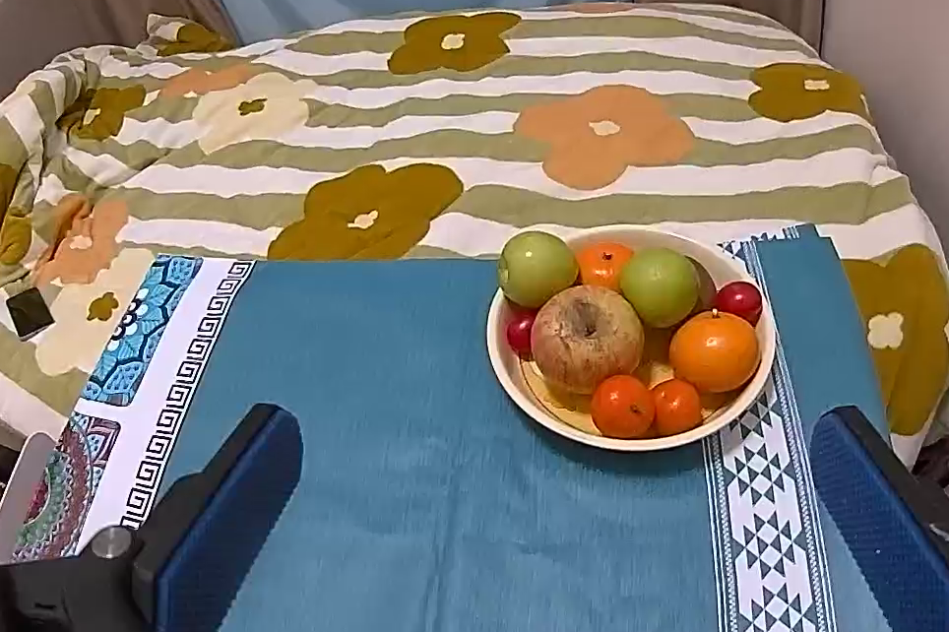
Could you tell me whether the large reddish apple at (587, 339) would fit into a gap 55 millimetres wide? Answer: No.
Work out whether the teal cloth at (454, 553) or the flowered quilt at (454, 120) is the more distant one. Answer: The flowered quilt.
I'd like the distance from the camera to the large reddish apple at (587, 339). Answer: 369 millimetres.
